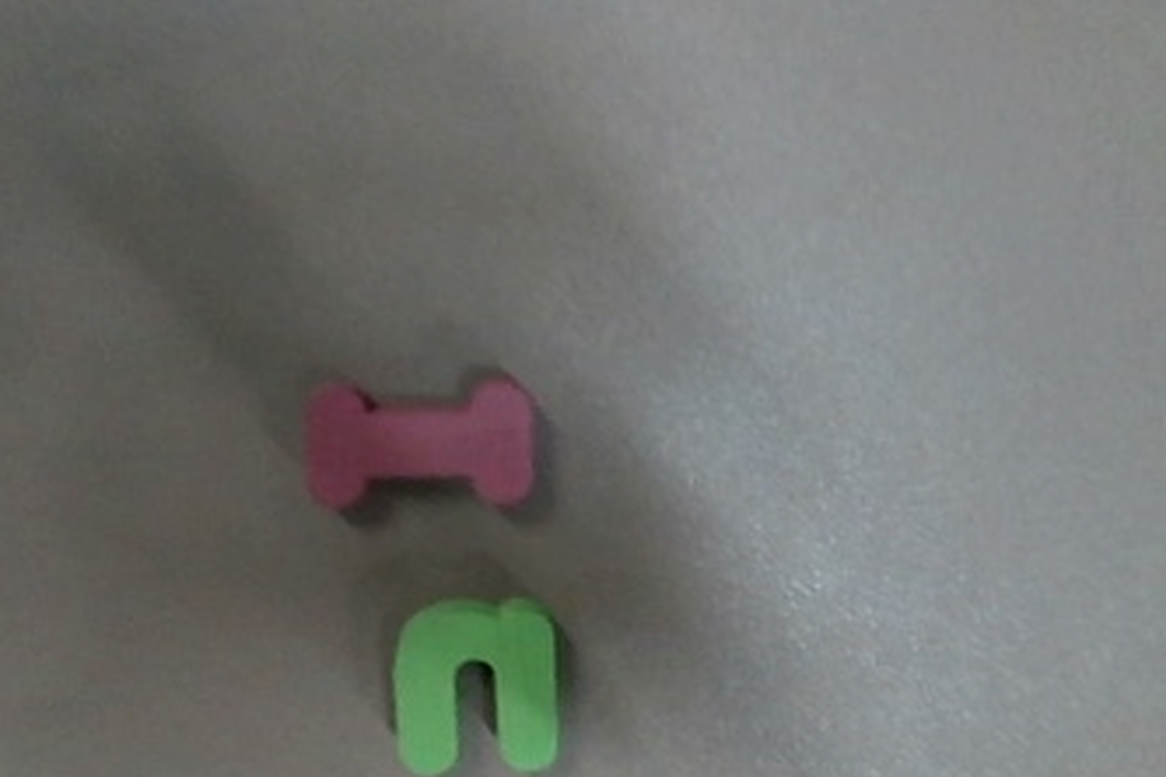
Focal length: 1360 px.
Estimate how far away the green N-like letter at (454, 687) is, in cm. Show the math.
Actual span ≈ 2.3 cm
Edge pixels: (393, 687), (558, 687)
Span in pixels = 558 - 393 = 165 px
Distance from the camera = focal length · actual span / span in pixels = 1360 · 2.3 / 165 = 19.0 cm
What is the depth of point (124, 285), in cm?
19.5
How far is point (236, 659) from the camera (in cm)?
20.1
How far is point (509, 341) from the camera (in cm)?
19.6
